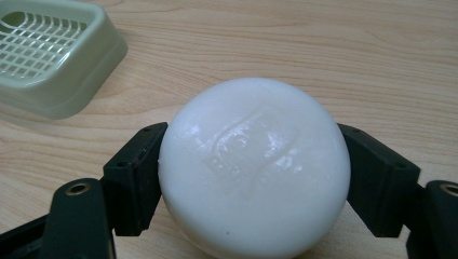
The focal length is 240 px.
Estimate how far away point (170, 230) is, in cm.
12.2
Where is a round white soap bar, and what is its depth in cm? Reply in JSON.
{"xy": [255, 161], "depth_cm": 6.9}
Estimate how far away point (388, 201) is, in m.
0.067
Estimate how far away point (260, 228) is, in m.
0.064
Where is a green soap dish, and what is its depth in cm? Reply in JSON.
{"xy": [43, 40], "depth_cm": 19.2}
